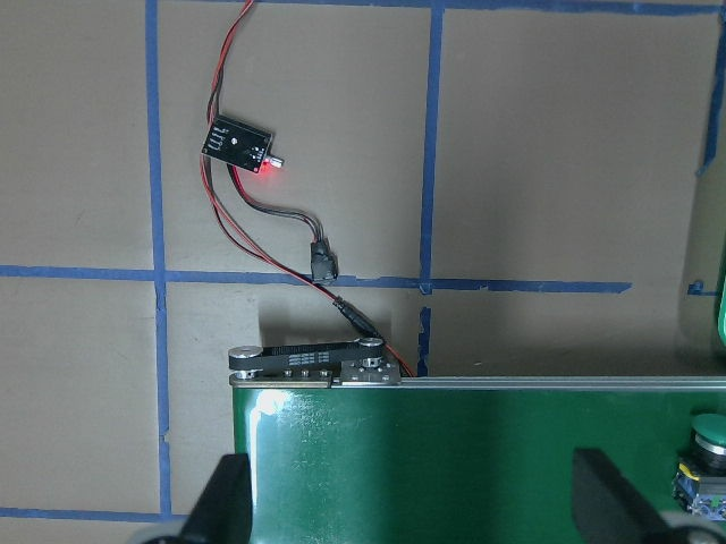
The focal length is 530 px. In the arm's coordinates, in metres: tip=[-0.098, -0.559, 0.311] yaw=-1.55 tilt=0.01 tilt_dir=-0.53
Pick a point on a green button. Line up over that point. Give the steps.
Green button: at (709, 425)
Where the gripper would land: (380, 300)
Gap right in the picture ≈ 0.260 m
Gap up in the picture ≈ -0.096 m
Picture right, in the arm's axes = (cos(yaw), sin(yaw)) = (cos(-1.55), sin(-1.55)) = (0.021, -1.000)
Picture up, in the arm's axes = (-sin(yaw), cos(yaw)) = (1.000, 0.021)
Move = gap right × picture right + gap up × picture up = 0.260 × (0.021, -1.000) + (-0.096) × (1.000, 0.021) = (-0.091, -0.262) m
Target = tip + move = (-0.098, -0.559) + (-0.091, -0.262) = (-0.189, -0.821) m
Distance to move = √((-0.091)² + (-0.262)²) = 0.277 m
Lined up before moving (within 0.02 m)? 0.277 ≥ 0.02, so no
